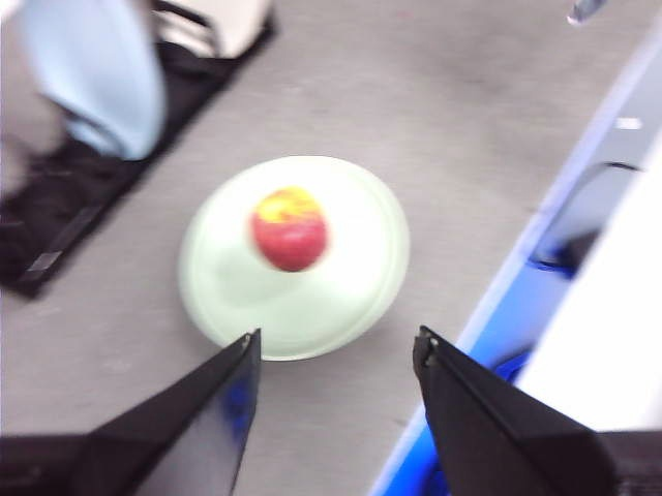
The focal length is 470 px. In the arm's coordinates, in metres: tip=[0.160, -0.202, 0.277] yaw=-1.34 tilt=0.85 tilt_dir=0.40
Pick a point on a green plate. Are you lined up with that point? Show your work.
Green plate: at (341, 300)
Spot straight below the gripper: (405, 439)
Offset right in the picture ≈ -0.048 m
Offset up in the picture ≈ 0.116 m
Picture right, in the arm's axes = (cos(yaw), sin(yaw)) = (cos(-1.34), sin(-1.34)) = (0.229, -0.973)
Picture up, in the arm's axes = (-sin(yaw), cos(yaw)) = (0.973, 0.229)
Move = offset right × picture right + offset up × picture up = -0.048 × (0.229, -0.973) + 0.116 × (0.973, 0.229) = (0.102, 0.073) m
Target = tip + move = (0.160, -0.202) + (0.102, 0.073) = (0.262, -0.129) m
Distance to move = √(0.102² + 0.073²) = 0.125 m
Lined up (within 0.02 m)? 0.125 ≥ 0.02, so no
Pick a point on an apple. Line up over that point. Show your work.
Apple: at (291, 228)
Spot straight below the gripper: (405, 439)
Offset right in the picture ≈ -0.054 m
Offset up in the picture ≈ 0.113 m
Picture right, in the arm's axes = (cos(yaw), sin(yaw)) = (cos(-1.34), sin(-1.34)) = (0.229, -0.973)
Picture up, in the arm's axes = (-sin(yaw), cos(yaw)) = (0.973, 0.229)
Move = offset right × picture right + offset up × picture up = -0.054 × (0.229, -0.973) + 0.113 × (0.973, 0.229) = (0.098, 0.078) m
Target = tip + move = (0.160, -0.202) + (0.098, 0.078) = (0.258, -0.124) m
Distance to move = √(0.098² + 0.078²) = 0.125 m
Already lined up (within 0.02 m)? 0.125 ≥ 0.02, so no
